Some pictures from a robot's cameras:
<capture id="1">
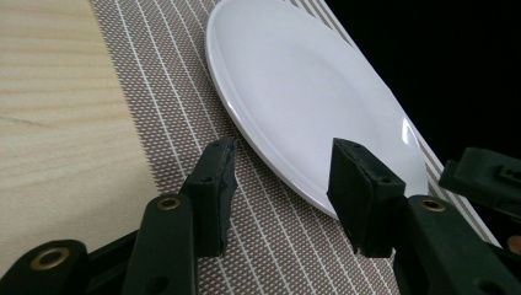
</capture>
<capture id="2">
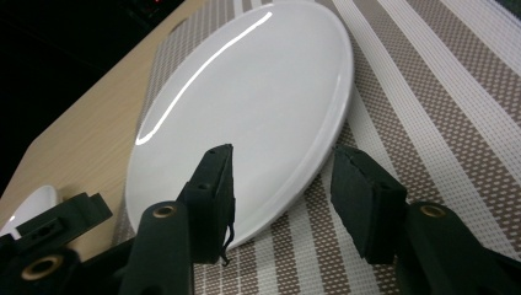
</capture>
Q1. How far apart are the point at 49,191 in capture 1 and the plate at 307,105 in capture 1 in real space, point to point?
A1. Around 149 millimeters.

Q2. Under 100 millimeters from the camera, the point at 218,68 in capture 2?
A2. No.

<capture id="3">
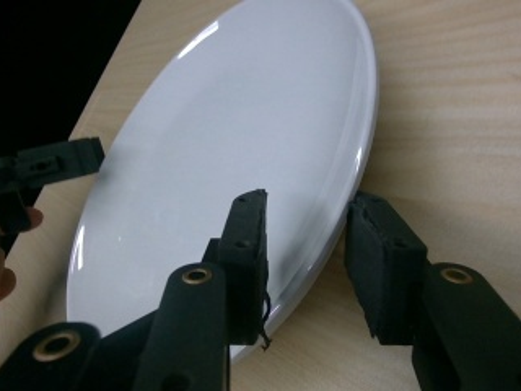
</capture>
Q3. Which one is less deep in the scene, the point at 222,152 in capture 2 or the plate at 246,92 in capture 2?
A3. The point at 222,152 in capture 2.

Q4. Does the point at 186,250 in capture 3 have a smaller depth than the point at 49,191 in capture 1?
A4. No.

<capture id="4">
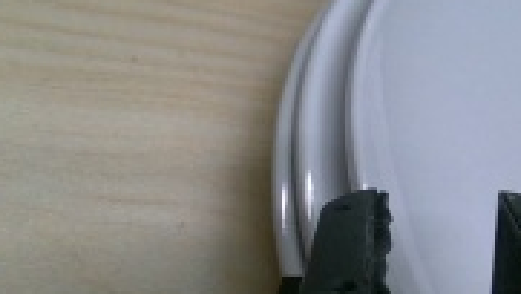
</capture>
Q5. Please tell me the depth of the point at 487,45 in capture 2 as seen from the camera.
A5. Around 120 millimeters.

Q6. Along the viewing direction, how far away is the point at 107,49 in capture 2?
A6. Around 1782 millimeters.

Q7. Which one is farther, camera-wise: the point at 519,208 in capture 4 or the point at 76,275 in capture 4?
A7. The point at 76,275 in capture 4.

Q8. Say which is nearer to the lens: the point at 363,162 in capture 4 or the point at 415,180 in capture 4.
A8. The point at 363,162 in capture 4.

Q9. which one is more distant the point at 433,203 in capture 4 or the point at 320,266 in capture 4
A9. The point at 433,203 in capture 4.

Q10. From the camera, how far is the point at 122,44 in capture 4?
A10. Around 151 millimeters.

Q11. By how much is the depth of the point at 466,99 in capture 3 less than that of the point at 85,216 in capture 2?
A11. 52 millimeters.

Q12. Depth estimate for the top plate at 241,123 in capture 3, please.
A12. Around 201 millimeters.

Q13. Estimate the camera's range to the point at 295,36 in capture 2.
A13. Around 185 millimeters.

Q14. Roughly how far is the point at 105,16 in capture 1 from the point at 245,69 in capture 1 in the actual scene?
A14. Around 79 millimeters.

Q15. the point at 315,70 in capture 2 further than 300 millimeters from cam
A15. No.

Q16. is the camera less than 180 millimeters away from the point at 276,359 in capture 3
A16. Yes.

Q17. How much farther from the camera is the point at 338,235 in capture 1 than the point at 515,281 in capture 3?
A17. 58 millimeters.

